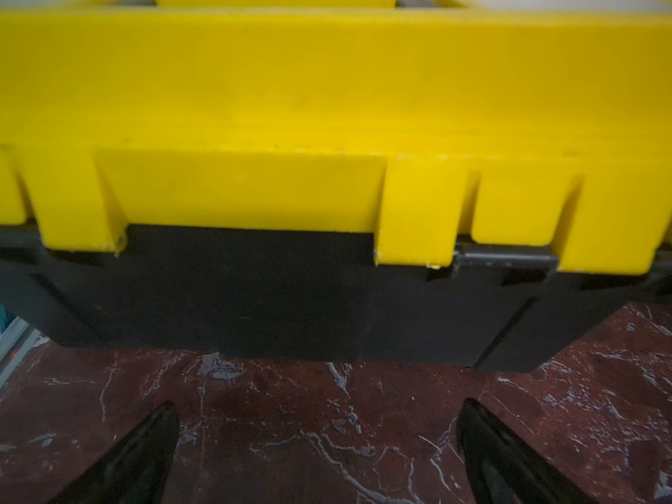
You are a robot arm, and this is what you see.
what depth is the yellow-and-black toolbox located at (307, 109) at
I'd say 0.074 meters.
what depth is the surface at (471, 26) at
I'd say 0.067 meters.
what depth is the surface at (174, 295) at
I'd say 0.135 meters.
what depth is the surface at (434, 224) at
I'd say 0.080 meters.
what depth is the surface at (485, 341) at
I'd say 0.167 meters.
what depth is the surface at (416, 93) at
I'd say 0.073 meters.
